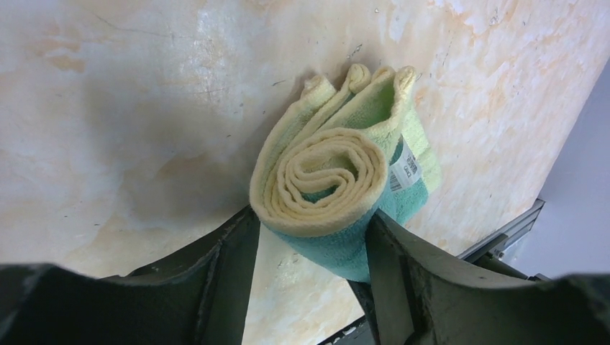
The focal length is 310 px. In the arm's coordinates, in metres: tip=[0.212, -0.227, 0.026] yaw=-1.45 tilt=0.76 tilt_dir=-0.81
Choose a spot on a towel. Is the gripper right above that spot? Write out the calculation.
Towel: at (344, 133)
Spot straight below the gripper: (310, 212)
Gap right in the picture ~ 0.007 m
Gap up in the picture ~ 0.041 m
Picture right, in the arm's axes = (cos(yaw), sin(yaw)) = (cos(-1.45), sin(-1.45)) = (0.121, -0.993)
Picture up, in the arm's axes = (-sin(yaw), cos(yaw)) = (0.993, 0.121)
Move = gap right * picture right + gap up * picture up = 0.007 * (0.121, -0.993) + 0.041 * (0.993, 0.121) = (0.042, -0.002) m
New position = tip + move = (0.212, -0.227) + (0.042, -0.002) = (0.254, -0.229) m
Distance to move = sqrt(0.042**2 + (-0.002)**2) = 0.042 m
Lined up (within 0.02 m)? 0.042 >= 0.02, so no
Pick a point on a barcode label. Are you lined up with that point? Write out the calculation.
Barcode label: at (405, 169)
Spot straight below the gripper: (310, 212)
Gap right in the picture ~ 0.053 m
Gap up in the picture ~ 0.013 m
Picture right, in the arm's axes = (cos(yaw), sin(yaw)) = (cos(-1.45), sin(-1.45)) = (0.121, -0.993)
Picture up, in the arm's axes = (-sin(yaw), cos(yaw)) = (0.993, 0.121)
Move = gap right * picture right + gap up * picture up = 0.053 * (0.121, -0.993) + 0.013 * (0.993, 0.121) = (0.019, -0.051) m
New position = tip + move = (0.212, -0.227) + (0.019, -0.051) = (0.231, -0.278) m
Distance to move = sqrt(0.019**2 + (-0.051)**2) = 0.054 m
Lined up (within 0.02 m)? 0.054 >= 0.02, so no
